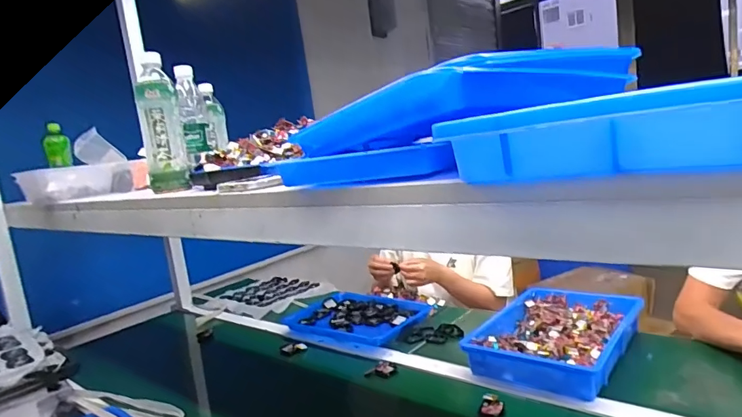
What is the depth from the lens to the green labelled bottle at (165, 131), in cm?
75.8
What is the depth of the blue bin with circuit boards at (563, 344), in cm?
95.1
